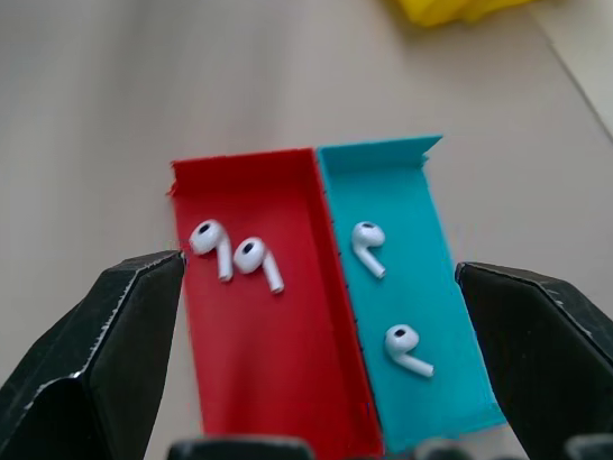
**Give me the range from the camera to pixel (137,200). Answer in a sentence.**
In camera coordinates, pixel (137,200) has a depth of 0.225 m.

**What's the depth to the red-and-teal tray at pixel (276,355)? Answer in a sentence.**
The red-and-teal tray at pixel (276,355) is at a depth of 0.208 m.

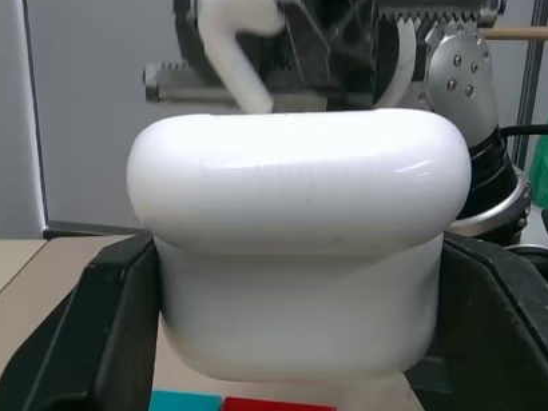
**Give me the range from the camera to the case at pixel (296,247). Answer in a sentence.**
In camera coordinates, the case at pixel (296,247) has a depth of 0.080 m.

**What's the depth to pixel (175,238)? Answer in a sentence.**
Pixel (175,238) is at a depth of 0.079 m.

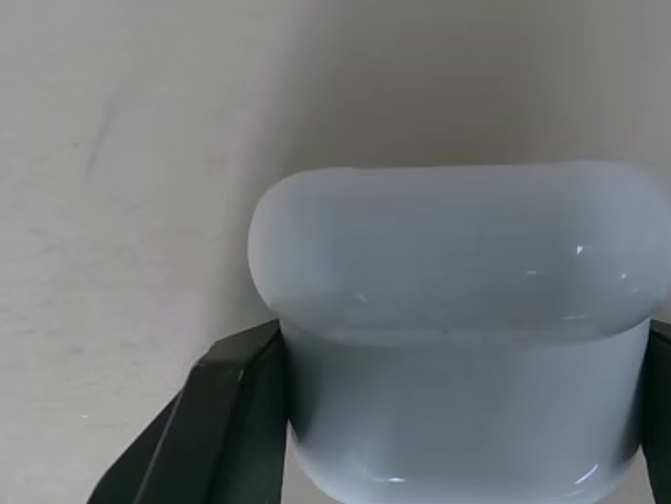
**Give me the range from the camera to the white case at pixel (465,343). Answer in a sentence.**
In camera coordinates, the white case at pixel (465,343) has a depth of 0.080 m.

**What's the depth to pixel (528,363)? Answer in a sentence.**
Pixel (528,363) is at a depth of 0.080 m.

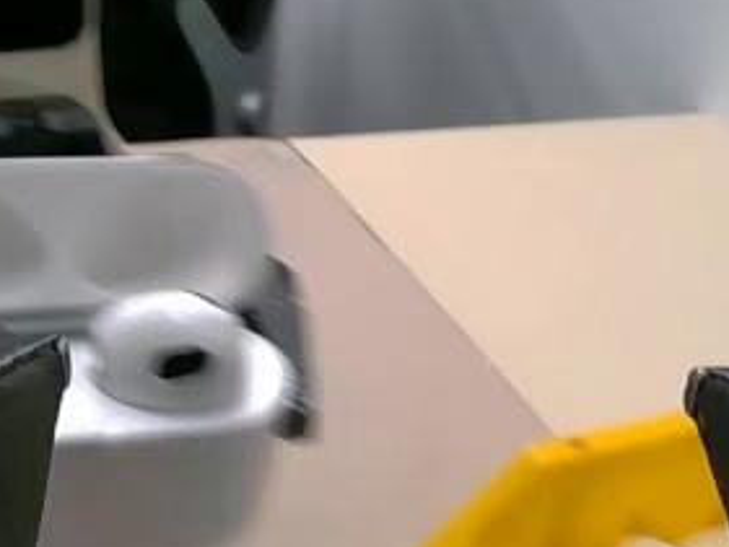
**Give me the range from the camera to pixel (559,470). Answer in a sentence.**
In camera coordinates, pixel (559,470) has a depth of 0.327 m.

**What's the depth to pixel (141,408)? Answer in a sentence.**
Pixel (141,408) is at a depth of 0.122 m.

